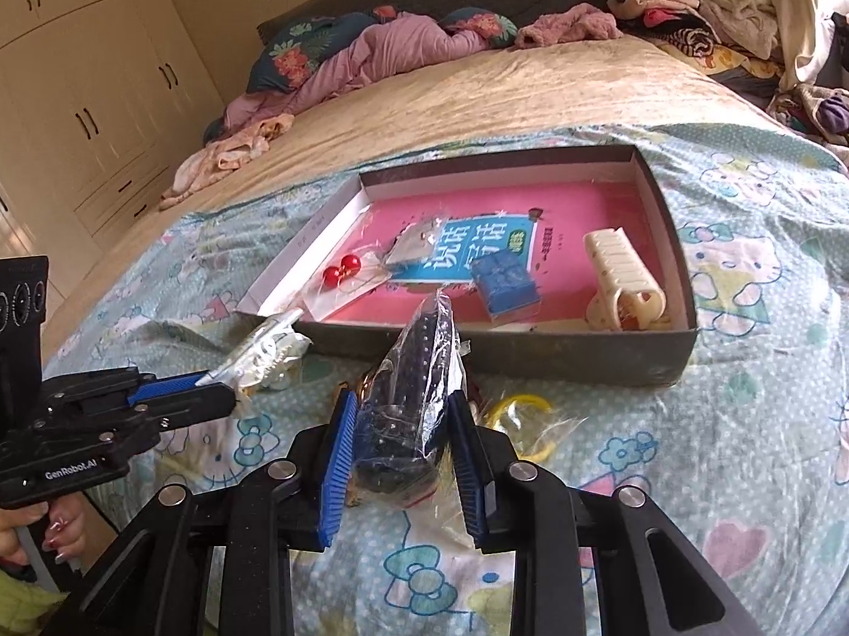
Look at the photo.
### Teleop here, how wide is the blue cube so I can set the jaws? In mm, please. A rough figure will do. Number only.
31

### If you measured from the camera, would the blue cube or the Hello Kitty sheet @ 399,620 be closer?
Hello Kitty sheet

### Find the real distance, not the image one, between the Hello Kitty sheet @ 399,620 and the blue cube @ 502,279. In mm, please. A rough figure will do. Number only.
189

